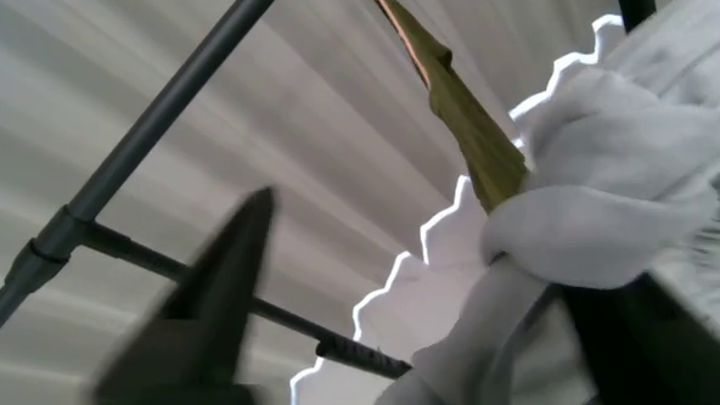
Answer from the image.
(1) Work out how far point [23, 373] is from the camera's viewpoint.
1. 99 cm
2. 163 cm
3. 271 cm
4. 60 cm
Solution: 1.
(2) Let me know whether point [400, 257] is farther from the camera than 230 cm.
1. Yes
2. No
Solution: 2.
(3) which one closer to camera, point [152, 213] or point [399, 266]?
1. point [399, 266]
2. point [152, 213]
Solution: 2.
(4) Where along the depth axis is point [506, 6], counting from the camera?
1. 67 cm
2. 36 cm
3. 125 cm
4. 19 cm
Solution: 3.
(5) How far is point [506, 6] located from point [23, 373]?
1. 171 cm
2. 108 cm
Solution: 1.
